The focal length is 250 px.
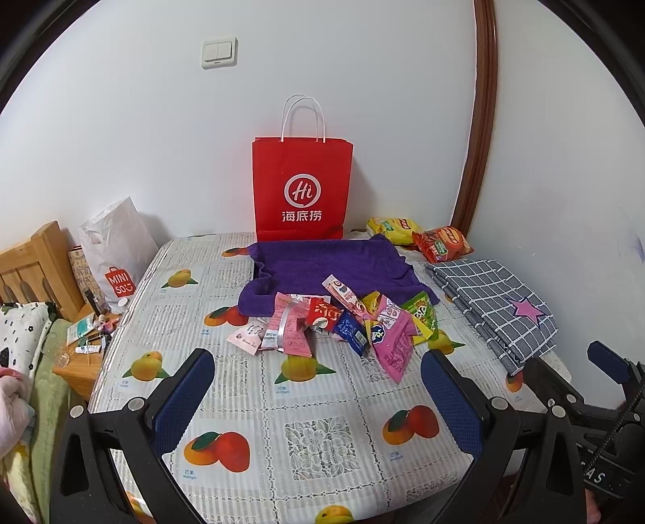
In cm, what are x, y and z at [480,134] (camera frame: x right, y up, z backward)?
(53.9, 48.4, -58.8)

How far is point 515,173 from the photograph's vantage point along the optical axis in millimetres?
522

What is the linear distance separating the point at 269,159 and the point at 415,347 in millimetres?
479

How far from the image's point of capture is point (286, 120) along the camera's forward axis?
0.53 meters

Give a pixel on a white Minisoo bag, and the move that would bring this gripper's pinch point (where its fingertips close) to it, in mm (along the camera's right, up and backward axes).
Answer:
[117, 254], offset (-527, 101, -358)

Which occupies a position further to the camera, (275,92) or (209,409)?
(275,92)

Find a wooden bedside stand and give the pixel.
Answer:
[77,363]

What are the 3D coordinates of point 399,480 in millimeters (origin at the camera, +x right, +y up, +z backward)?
(94, -232, -205)

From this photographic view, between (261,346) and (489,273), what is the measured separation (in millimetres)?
589

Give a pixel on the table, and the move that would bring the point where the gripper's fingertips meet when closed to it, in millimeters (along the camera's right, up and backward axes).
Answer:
[315,435], offset (-4, -153, -126)

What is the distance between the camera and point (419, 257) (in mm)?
646

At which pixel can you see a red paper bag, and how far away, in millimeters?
[300, 188], 545 millimeters

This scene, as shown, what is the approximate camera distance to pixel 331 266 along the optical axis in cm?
56.4

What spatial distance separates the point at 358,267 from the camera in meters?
0.57

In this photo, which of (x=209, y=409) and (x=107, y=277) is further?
(x=107, y=277)

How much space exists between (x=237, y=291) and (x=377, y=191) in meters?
0.51

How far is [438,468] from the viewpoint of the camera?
0.692ft

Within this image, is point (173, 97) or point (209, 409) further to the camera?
point (173, 97)

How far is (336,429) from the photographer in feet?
0.87

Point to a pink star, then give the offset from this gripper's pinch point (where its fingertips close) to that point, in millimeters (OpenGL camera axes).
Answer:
(527, 310), offset (487, -37, -290)

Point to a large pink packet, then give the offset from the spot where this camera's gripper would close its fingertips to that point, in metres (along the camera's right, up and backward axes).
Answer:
(393, 347), offset (0.107, -0.062, -0.203)

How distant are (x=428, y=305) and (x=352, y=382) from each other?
0.603ft

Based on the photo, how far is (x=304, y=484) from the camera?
20.3cm
